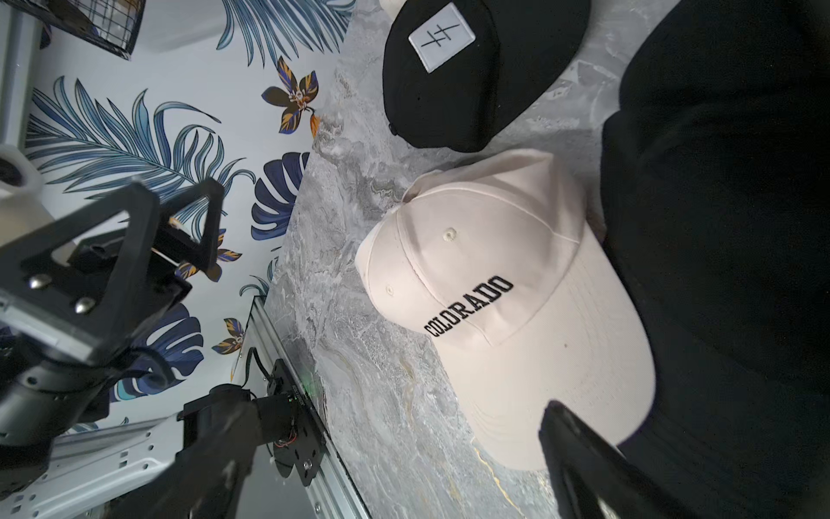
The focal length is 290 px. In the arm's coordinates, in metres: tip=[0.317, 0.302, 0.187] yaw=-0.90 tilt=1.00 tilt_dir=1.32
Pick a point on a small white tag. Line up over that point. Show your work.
Small white tag: pixel (445, 35)
Where the gripper would land: (556, 378)
Offset right in the picture ≈ -0.045 m
Offset up in the picture ≈ 0.278 m
Picture right, in the arm's axes = (cos(yaw), sin(yaw)) = (cos(-0.90), sin(-0.90)) = (0.622, -0.783)
Picture up, in the arm's axes = (-sin(yaw), cos(yaw)) = (0.783, 0.622)
Move = offset right * picture right + offset up * picture up = -0.045 * (0.622, -0.783) + 0.278 * (0.783, 0.622) = (0.190, 0.208) m
Goal = tip + move = (0.317, 0.302) + (0.190, 0.208) = (0.507, 0.510) m
Length of the move = sqrt(0.190^2 + 0.208^2) = 0.282 m
Lined up before moving (within 0.02 m)? 0.282 >= 0.02, so no
